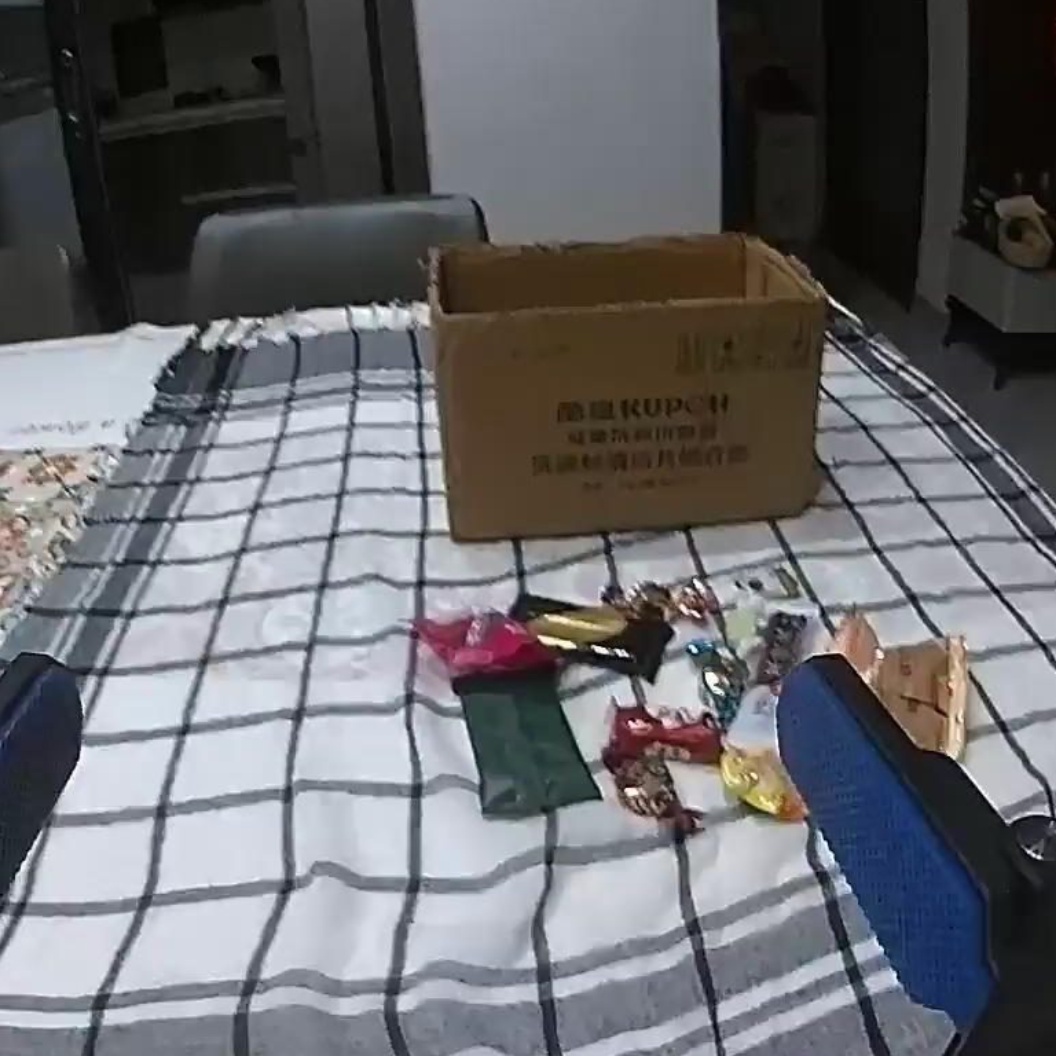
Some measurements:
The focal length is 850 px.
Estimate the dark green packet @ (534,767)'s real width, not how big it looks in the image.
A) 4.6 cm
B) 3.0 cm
A
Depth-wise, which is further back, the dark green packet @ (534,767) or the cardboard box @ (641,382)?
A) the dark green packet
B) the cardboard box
B
